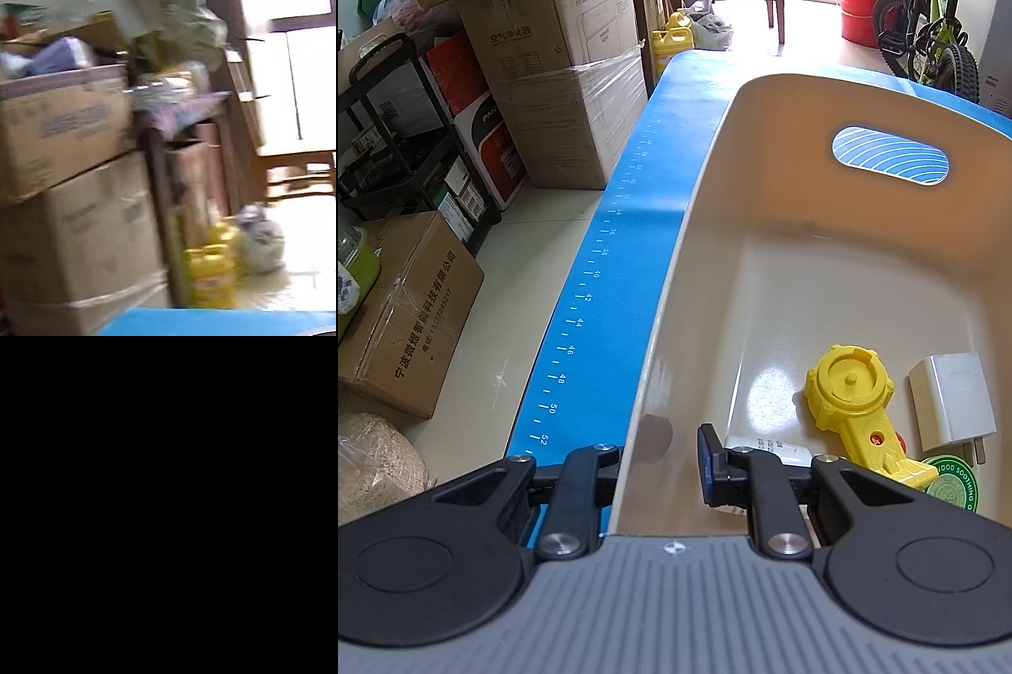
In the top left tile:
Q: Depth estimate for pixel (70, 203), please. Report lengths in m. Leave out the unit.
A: 0.99
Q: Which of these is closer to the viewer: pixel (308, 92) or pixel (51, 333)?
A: pixel (51, 333)
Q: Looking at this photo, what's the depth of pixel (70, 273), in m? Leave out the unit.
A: 0.97
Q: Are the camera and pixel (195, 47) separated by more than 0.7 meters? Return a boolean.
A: true
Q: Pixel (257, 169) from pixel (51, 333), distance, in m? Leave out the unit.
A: 1.22
